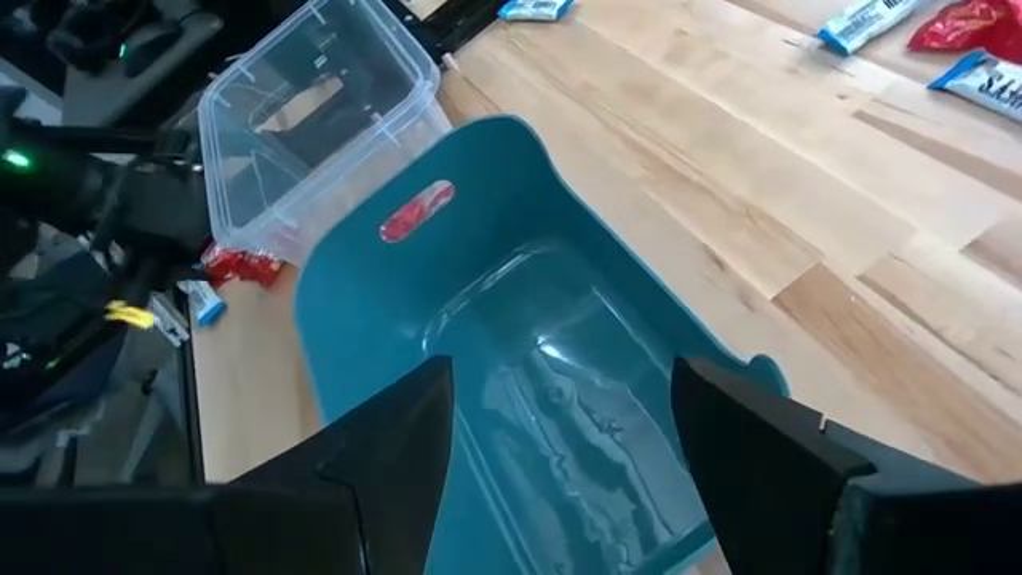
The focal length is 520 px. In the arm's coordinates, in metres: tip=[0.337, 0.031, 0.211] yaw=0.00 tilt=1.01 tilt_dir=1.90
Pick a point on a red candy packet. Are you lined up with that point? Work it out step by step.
Red candy packet: at (981, 31)
Spot straight below the gripper: (728, 524)
Gap right in the image ≈ 0.214 m
Gap up in the image ≈ 0.279 m
Image right, in the arm's axes = (cos(yaw), sin(yaw)) = (cos(0.00), sin(0.00)) = (1.000, 0.000)
Image up, in the arm's axes = (-sin(yaw), cos(yaw)) = (0.000, 1.000)
Move = gap right * image right + gap up * image up = 0.214 * (1.000, 0.000) + 0.279 * (0.000, 1.000) = (0.214, 0.279) m
Goal = tip + move = (0.337, 0.031) + (0.214, 0.279) = (0.551, 0.310) m
Length of the move = sqrt(0.214^2 + 0.279^2) = 0.352 m
Lined up (within 0.02 m)? 0.352 >= 0.02, so no
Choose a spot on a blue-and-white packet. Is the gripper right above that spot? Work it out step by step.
Blue-and-white packet: at (981, 79)
Spot straight below the gripper: (728, 524)
Gap right in the image ≈ 0.201 m
Gap up in the image ≈ 0.242 m
Image right, in the arm's axes = (cos(yaw), sin(yaw)) = (cos(0.00), sin(0.00)) = (1.000, 0.000)
Image up, in the arm's axes = (-sin(yaw), cos(yaw)) = (0.000, 1.000)
Move = gap right * image right + gap up * image up = 0.201 * (1.000, 0.000) + 0.242 * (0.000, 1.000) = (0.201, 0.242) m
Goal = tip + move = (0.337, 0.031) + (0.201, 0.242) = (0.538, 0.273) m
Length of the move = sqrt(0.201^2 + 0.242^2) = 0.315 m
Lined up (within 0.02 m)? 0.315 >= 0.02, so no
